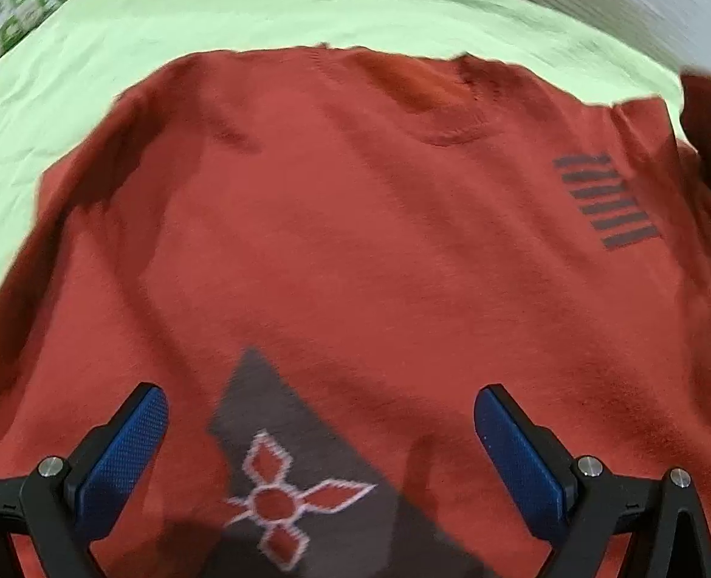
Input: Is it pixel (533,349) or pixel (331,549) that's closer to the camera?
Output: pixel (331,549)
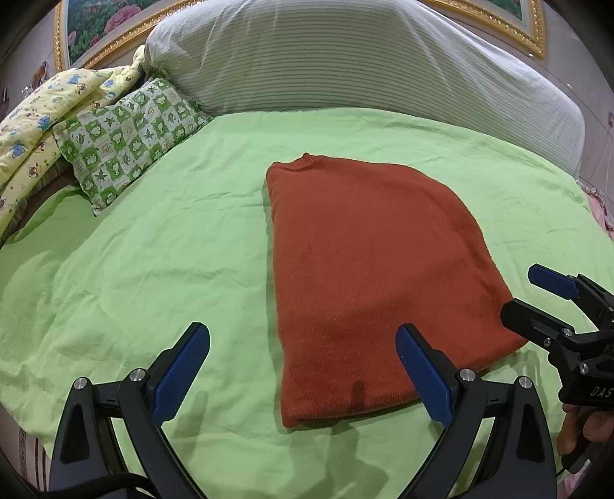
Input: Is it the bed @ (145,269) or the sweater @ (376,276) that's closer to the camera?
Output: the sweater
